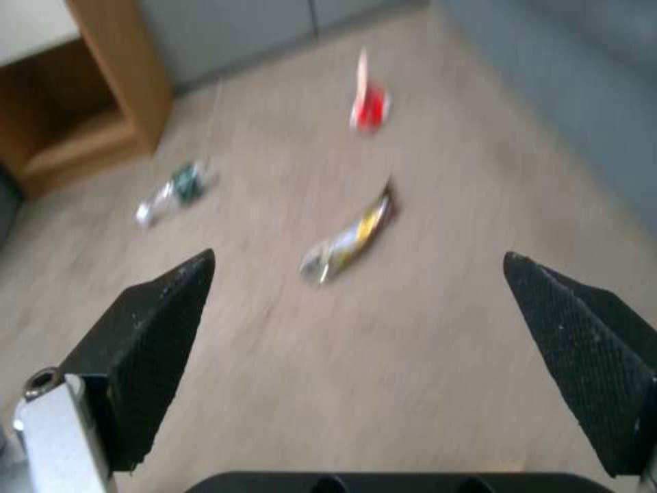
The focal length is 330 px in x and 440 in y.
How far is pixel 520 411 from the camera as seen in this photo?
1.165 ft

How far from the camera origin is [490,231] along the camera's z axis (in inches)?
18.67

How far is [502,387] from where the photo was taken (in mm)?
369

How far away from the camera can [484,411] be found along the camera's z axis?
35.8 centimetres

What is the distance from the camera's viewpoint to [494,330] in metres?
0.404

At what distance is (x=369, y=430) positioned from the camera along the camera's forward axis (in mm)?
378

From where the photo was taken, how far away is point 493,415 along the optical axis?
0.355 meters

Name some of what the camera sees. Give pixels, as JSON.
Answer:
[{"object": "snack wrapper", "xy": [349, 235]}]

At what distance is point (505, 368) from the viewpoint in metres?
0.381
